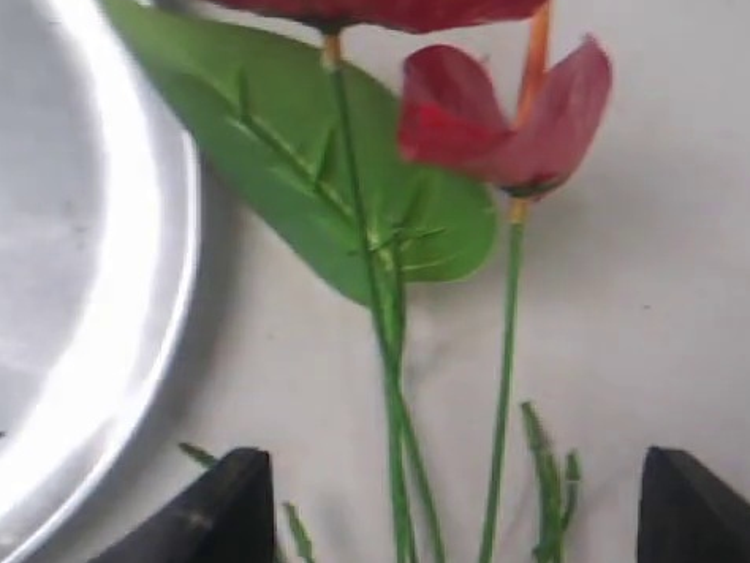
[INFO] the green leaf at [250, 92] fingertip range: 0.112 m.
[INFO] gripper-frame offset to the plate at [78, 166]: 0.105 m to the left; 0.029 m up; 0.117 m forward.
